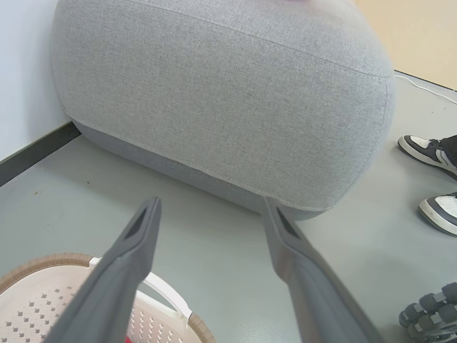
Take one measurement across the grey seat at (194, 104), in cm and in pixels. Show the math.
Real span: about 53.5 cm
Edges: (62, 104), (393, 104)
Apparent span = 393 - 62 = 331 px
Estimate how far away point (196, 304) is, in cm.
37.9
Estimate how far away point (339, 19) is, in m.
0.363
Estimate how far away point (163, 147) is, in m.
0.430
